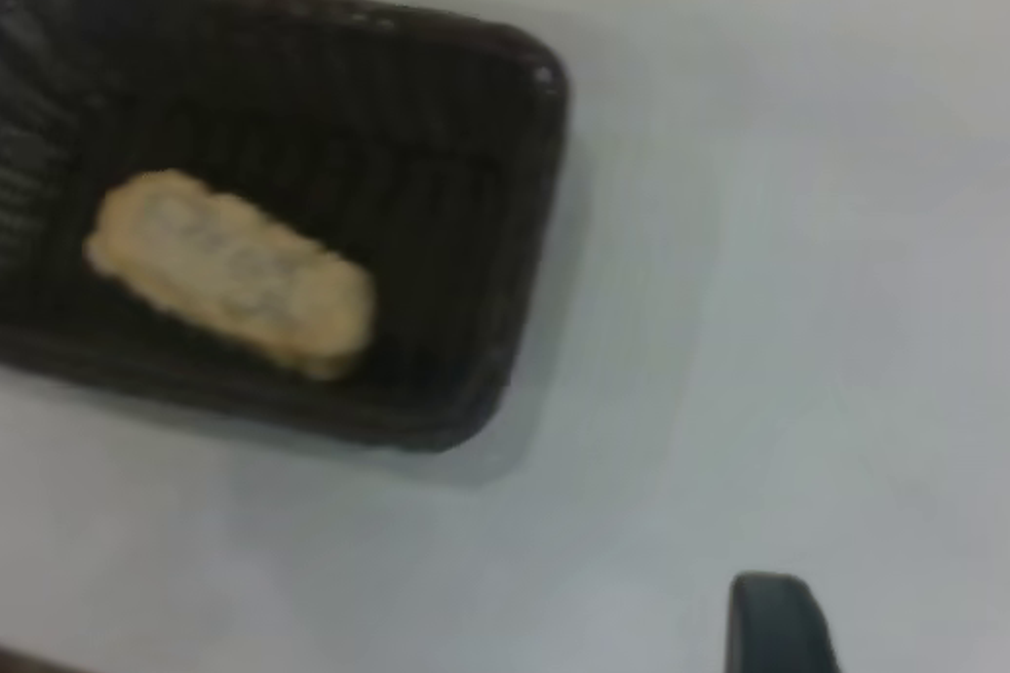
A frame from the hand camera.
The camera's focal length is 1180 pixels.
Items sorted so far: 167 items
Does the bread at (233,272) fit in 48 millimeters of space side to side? No.
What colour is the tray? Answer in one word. Black
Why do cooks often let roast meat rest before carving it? Resting helps the meat hold on to its juices when it is cut.
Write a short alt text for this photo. A blurry view from above of a tan, oblong item lying in a dark tray on a pale surface.
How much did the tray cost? Can't tell from the photo.
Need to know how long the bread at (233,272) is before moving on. 152 millimeters.
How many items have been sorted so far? 167 items
